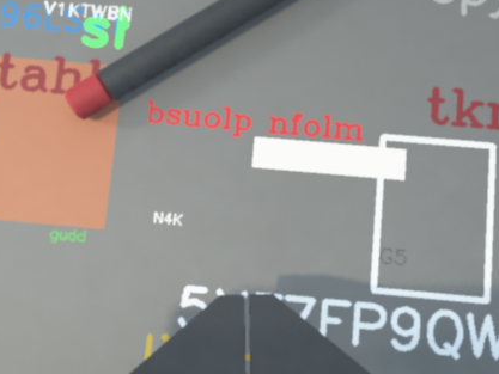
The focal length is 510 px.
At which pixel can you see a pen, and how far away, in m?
[216, 21], 0.143 m

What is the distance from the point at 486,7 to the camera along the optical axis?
0.15 m

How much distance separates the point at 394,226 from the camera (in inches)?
5.60

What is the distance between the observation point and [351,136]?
14.7cm

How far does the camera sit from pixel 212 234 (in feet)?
0.46

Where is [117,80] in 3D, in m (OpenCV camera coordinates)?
(-0.036, -0.029, 0.140)

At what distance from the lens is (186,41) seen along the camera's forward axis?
0.14m

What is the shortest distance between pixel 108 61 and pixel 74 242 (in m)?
0.05

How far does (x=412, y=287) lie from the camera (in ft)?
0.46

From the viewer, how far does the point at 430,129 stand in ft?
0.48

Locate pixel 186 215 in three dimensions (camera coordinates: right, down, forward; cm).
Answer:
(-1.8, 0.8, 14.2)

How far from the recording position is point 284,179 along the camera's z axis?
0.473 feet
